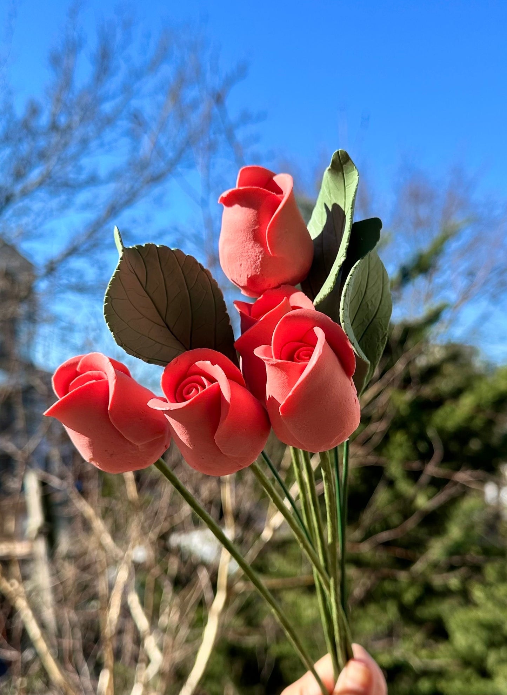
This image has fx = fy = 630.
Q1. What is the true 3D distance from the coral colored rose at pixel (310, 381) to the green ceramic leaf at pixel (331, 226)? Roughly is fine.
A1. 101 mm

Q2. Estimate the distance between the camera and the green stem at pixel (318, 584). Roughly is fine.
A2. 326 mm

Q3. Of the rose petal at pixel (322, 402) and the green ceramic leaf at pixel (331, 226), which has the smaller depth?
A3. the rose petal

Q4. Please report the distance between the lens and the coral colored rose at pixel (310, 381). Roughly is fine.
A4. 237 mm

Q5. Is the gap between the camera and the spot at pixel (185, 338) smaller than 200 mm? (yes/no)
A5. no

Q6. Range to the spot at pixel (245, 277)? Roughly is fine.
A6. 307 mm

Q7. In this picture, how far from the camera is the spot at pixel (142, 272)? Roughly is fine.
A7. 274 mm

